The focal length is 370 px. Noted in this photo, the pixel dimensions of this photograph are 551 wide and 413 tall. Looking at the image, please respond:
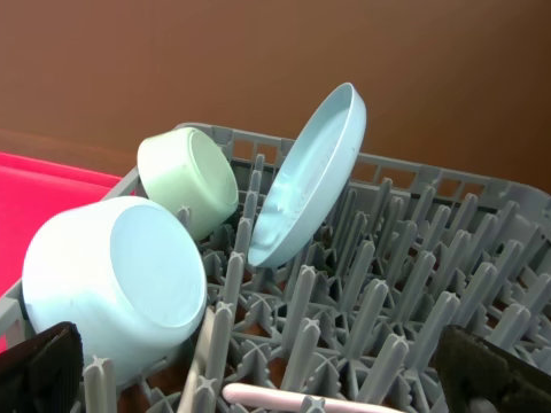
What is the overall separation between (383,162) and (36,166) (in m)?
0.47

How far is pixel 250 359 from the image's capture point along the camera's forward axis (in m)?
0.27

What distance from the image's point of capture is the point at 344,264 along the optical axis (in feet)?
1.38

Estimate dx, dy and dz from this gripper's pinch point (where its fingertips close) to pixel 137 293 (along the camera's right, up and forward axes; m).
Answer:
(-0.066, -0.010, 0.092)

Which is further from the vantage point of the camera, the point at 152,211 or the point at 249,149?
the point at 249,149

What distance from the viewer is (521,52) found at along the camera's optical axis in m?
0.54

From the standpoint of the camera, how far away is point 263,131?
59.9 centimetres

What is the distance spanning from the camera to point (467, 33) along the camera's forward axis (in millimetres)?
526

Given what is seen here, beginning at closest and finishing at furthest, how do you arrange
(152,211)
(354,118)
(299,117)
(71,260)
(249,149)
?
(71,260) < (152,211) < (354,118) < (249,149) < (299,117)

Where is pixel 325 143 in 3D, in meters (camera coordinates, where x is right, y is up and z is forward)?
(0.049, 0.062, 0.375)

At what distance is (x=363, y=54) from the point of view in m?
0.54

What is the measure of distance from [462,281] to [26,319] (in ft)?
1.36

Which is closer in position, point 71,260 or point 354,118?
point 71,260

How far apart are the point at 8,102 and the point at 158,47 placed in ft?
0.91

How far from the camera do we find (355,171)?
0.53 m

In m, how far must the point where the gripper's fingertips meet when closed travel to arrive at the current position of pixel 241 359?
0.21

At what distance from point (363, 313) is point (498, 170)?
0.46m

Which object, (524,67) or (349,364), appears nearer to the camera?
(349,364)

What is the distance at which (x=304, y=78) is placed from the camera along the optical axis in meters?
0.56

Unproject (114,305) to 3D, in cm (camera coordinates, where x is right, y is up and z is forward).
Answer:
(-7.8, -4.8, 17.7)

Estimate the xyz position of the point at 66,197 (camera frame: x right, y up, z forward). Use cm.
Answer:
(-26.2, 1.1, 45.2)

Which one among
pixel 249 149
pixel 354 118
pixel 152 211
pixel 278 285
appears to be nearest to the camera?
pixel 152 211

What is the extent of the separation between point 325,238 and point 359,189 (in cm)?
9.9

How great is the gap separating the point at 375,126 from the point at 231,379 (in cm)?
44.9

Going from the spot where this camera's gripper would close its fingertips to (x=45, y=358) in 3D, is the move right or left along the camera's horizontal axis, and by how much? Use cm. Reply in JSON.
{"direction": "left", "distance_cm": 4.5}

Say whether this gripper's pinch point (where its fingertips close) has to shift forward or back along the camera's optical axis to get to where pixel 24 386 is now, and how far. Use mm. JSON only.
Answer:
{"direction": "back", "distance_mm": 24}

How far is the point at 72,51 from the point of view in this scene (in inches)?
21.70
